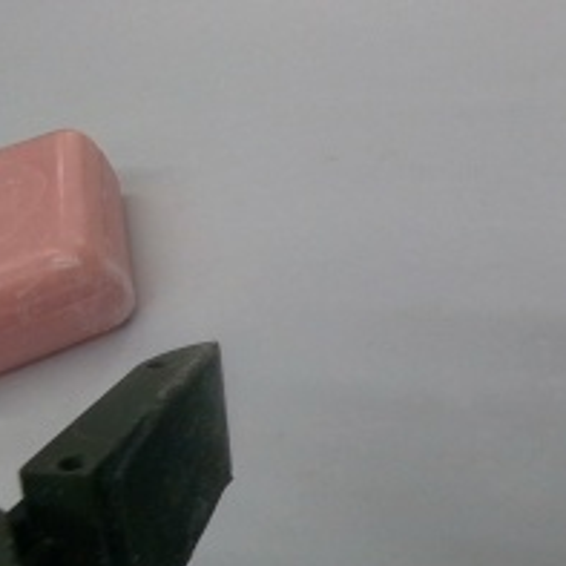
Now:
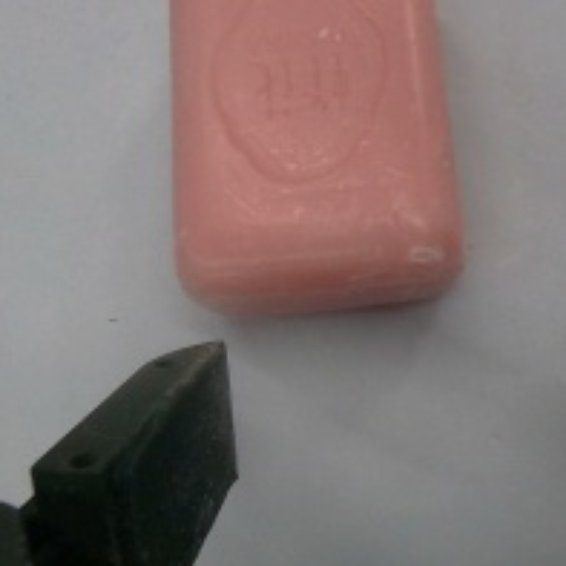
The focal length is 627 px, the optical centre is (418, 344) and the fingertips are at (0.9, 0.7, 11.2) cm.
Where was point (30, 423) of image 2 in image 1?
out of view
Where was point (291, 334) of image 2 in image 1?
[17, 387]
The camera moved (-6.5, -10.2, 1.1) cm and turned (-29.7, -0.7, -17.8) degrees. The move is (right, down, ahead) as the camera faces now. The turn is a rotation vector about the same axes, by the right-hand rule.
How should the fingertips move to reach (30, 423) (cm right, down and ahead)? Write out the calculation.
Same point in image 1: out of view, so can't triangulate
Estimated depth ≈ 13.4 cm
Right of the camera = (x - centre x) · depth / focal length = (30 - 418) · 13.4 / 627 = -8.3 cm
Down from the camera = (y - centre y) · depth / focal length = (423 - 344) · 13.4 / 627 = 1.7 cm
Offset = (right, down, depth) - fingertips = (-8.3, 1.7, 13.4) - (0.9, 0.7, 11.2) = (-9.2, 1.0, 2.2) cm
Is that point where the fingertips would close? no
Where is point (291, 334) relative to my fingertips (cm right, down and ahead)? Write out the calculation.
Same point in image 1: (17, 387)
Lens distortion: small
Corrected for the turn = (17, 387) rotated by (29.7, 0.7, 17.8) degrees = (25, -106)
Parallax in y = -106 - 334 = -440 px
Pixels from centre = -106 - 344 = -450 px
Depth = (focal length · move down - pixels from centre · move ahead) / parallax = (627 · (-10.2) - (-450) · 1.1) / (-440) = (-6395.4 - (-495)) / (-440) = -5900.4 / (-440) = 13.4 cm
Right of the camera = (x - centre x) · depth / focal length = (291 - 418) · 13.4 / 627 = -2.7 cm
Down from the camera = (y - centre y) · depth / focal length = (334 - 344) · 13.4 / 627 = -0.2 cm
Offset = (right, down, depth) - fingertips = (-2.7, -0.2, 13.4) - (0.9, 0.7, 11.2) = (-3.6, -0.9, 2.2) cm
Is that point where the fingertips would close? no
